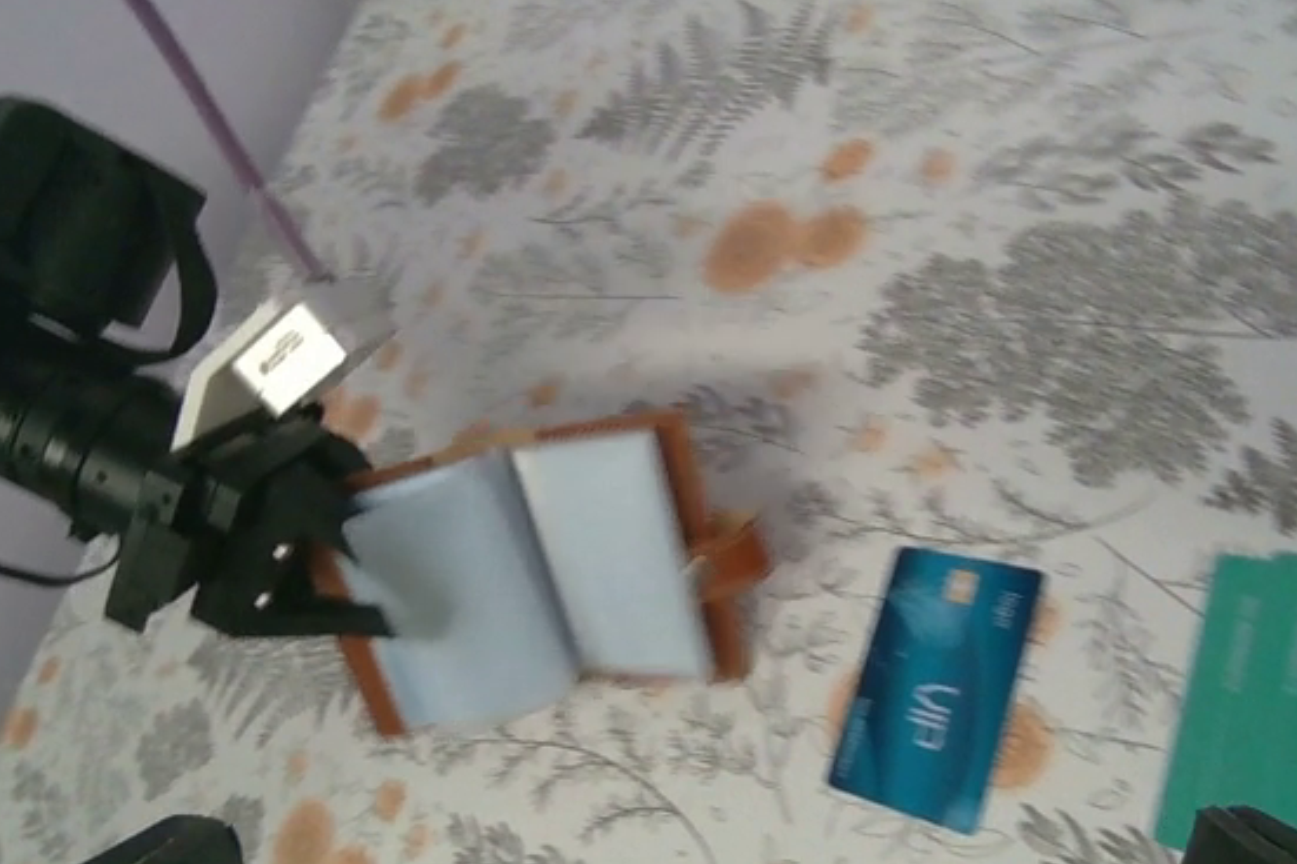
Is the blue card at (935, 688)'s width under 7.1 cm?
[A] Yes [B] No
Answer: [A]
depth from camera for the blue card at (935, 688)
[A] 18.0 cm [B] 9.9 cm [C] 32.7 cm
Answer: [C]
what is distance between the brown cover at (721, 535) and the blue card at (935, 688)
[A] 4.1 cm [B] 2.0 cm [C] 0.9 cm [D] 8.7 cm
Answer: [D]
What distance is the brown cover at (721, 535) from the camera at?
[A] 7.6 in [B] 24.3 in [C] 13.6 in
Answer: [C]
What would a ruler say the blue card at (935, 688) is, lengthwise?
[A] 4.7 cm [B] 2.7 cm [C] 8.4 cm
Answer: [C]
